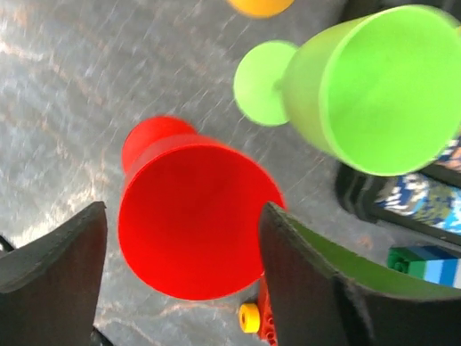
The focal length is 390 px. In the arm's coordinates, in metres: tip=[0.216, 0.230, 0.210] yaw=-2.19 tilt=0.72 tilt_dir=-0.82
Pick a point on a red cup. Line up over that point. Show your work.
Red cup: pixel (208, 224)
Where the gripper would land: (144, 144)
Gap right in the picture ≈ 0.026 m
Gap up in the picture ≈ -0.030 m
Picture right, in the arm's axes = (cos(yaw), sin(yaw)) = (cos(-2.19), sin(-2.19)) = (-0.580, -0.814)
Picture up, in the arm's axes = (-sin(yaw), cos(yaw)) = (0.814, -0.580)
Move = gap right × picture right + gap up × picture up = 0.026 × (-0.580, -0.814) + (-0.030) × (0.814, -0.580) = (-0.039, -0.004) m
Target = tip + move = (0.216, 0.230) + (-0.039, -0.004) = (0.177, 0.226) m
Distance to move = √((-0.039)² + (-0.004)²) = 0.039 m
Lined up already (within 0.02 m)? 0.039 ≥ 0.02, so no
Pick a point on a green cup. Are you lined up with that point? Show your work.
Green cup: pixel (367, 88)
Where the gripper would land: (144, 144)
Gap right in the picture ≈ 0.134 m
Gap up in the picture ≈ 0.048 m
Picture right, in the arm's axes = (cos(yaw), sin(yaw)) = (cos(-2.19), sin(-2.19)) = (-0.580, -0.814)
Picture up, in the arm's axes = (-sin(yaw), cos(yaw)) = (0.814, -0.580)
Move = gap right × picture right + gap up × picture up = 0.134 × (-0.580, -0.814) + 0.048 × (0.814, -0.580) = (-0.039, -0.137) m
Target = tip + move = (0.216, 0.230) + (-0.039, -0.137) = (0.177, 0.093) m
Distance to move = √((-0.039)² + (-0.137)²) = 0.142 m
Lined up (within 0.02 m)? 0.142 ≥ 0.02, so no
